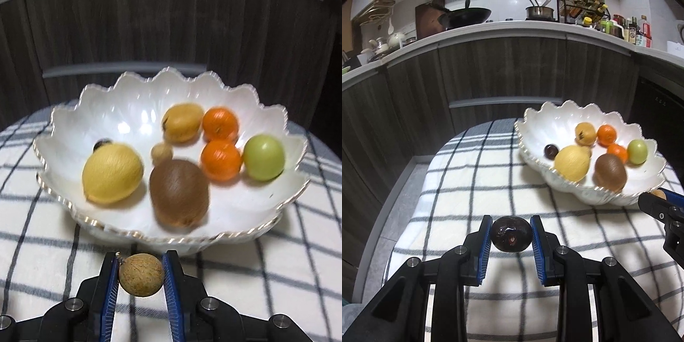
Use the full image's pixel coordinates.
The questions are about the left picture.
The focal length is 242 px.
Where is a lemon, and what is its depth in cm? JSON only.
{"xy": [112, 173], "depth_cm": 21.2}
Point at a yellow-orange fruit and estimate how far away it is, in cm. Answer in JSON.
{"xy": [183, 122], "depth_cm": 28.1}
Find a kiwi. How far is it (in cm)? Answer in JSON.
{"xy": [178, 192], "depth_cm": 19.5}
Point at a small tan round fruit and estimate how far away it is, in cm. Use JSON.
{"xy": [140, 274], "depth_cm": 10.6}
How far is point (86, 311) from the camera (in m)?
0.07
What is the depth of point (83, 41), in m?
0.66
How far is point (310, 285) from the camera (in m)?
0.17
